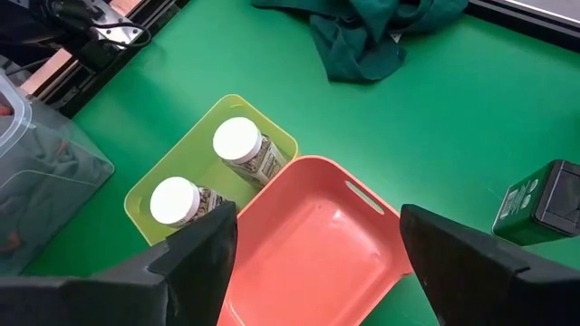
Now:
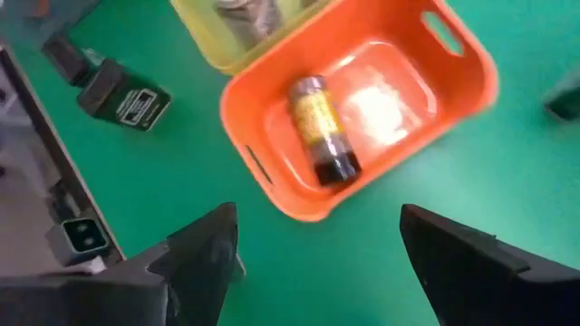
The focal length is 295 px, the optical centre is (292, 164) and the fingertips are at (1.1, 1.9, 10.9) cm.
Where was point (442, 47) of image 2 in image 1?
[371, 206]
